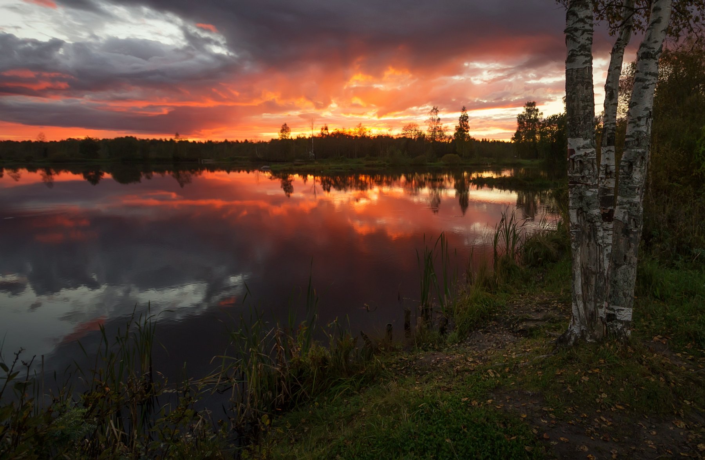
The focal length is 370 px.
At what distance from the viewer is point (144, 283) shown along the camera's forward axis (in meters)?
10.0

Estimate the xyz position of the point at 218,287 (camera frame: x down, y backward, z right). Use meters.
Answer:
(1.50, -9.74, -3.51)

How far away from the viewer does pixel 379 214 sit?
2023 centimetres

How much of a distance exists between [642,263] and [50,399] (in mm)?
9781

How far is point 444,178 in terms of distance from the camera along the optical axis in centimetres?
4519

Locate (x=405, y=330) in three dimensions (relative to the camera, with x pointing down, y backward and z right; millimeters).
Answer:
(1898, -7008, 1003)

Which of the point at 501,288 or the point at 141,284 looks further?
the point at 141,284

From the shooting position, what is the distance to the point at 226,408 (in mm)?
5051

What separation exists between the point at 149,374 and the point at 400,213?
16411mm

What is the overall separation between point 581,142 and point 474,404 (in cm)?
292

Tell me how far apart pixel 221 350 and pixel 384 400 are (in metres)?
3.58

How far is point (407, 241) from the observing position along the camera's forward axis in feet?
46.4

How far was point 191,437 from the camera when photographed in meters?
3.84

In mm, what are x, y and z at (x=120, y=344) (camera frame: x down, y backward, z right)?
(2091, -6770, -4242)

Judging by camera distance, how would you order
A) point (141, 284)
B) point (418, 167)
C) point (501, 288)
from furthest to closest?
point (418, 167) > point (141, 284) > point (501, 288)

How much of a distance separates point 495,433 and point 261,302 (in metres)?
6.41

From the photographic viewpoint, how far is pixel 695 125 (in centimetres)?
1252

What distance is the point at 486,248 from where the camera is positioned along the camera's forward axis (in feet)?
40.5

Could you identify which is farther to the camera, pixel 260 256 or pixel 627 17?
pixel 260 256

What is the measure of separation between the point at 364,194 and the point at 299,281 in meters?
19.9

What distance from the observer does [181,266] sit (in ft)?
37.9

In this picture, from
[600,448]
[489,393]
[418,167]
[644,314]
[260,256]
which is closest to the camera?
[600,448]

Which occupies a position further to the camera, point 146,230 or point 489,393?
point 146,230
